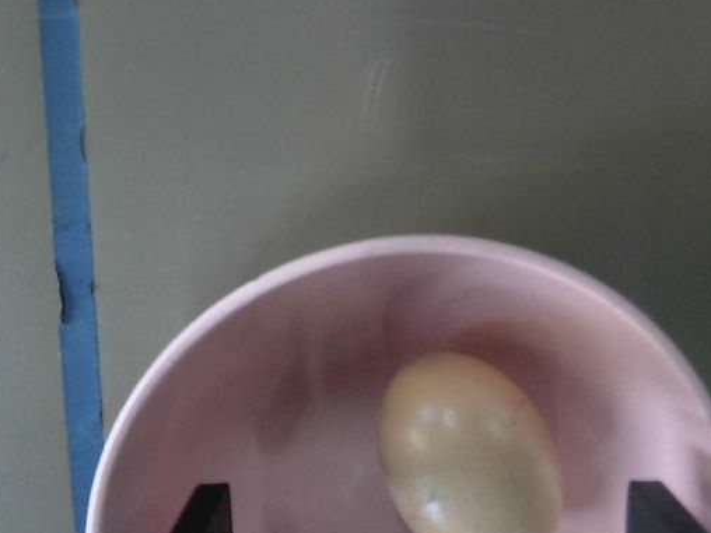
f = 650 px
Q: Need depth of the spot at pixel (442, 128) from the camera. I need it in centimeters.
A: 17.2 cm.
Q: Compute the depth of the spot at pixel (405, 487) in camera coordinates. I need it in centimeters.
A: 15.5 cm.
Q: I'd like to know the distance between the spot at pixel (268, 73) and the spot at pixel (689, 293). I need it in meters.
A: 0.131 m.
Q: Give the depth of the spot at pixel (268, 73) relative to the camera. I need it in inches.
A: 6.7 in.
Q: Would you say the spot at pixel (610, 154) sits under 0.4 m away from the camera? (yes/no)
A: Yes.
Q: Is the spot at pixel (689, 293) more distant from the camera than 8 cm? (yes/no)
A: Yes.
